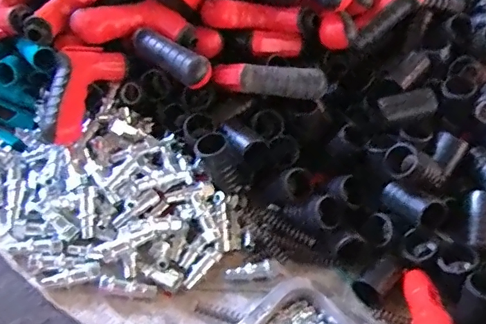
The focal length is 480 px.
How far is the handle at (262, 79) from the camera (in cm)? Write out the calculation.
Edges: (212, 78), (327, 85)
Real size: about 13.3 cm
Size in the image = sqrt((327 - 212)^2 + (85 - 78)^2) = 115 px
Distance = focal length * real size / size in the image = 480 * 13.3 / 115 = 55.5 cm
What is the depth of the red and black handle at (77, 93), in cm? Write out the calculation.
Edges: (85, 47), (67, 145)
Real size: about 11.1 cm
Size in the image = sqrt((85 - 67)^2 + (145 - 47)^2) = 100 px
Distance = focal length * real size / size in the image = 480 * 11.1 / 100 = 53.3 cm
